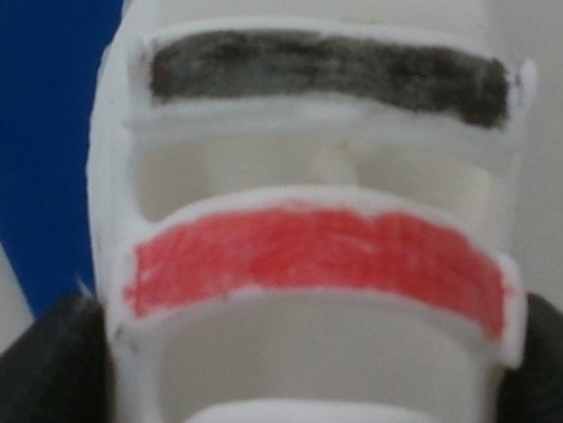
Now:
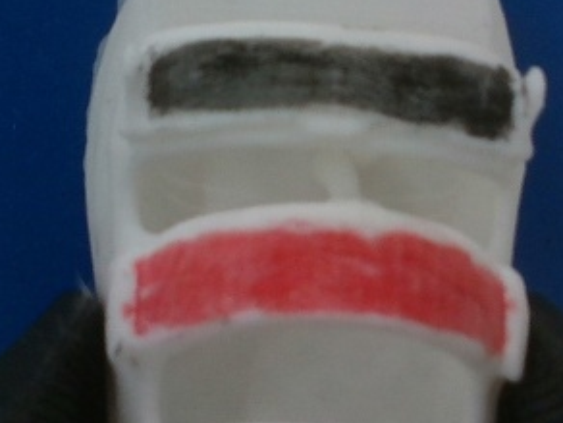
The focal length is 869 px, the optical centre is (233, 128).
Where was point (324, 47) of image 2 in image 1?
moved
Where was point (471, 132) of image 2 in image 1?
moved
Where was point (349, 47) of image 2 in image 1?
moved
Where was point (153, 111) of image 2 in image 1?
moved
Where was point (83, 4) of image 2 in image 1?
[59, 114]
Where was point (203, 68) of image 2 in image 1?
moved
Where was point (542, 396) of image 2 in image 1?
on the gripper
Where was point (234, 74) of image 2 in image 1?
moved
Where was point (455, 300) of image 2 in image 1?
moved
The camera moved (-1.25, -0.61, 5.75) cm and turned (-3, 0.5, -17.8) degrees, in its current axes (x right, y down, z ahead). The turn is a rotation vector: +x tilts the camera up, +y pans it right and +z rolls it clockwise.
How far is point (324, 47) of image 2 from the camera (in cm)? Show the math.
Match in image 1: it moved, so can't triangulate
Estimated depth ≈ 9.2 cm
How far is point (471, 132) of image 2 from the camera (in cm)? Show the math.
Match in image 1: it moved, so can't triangulate
Estimated depth ≈ 9.4 cm
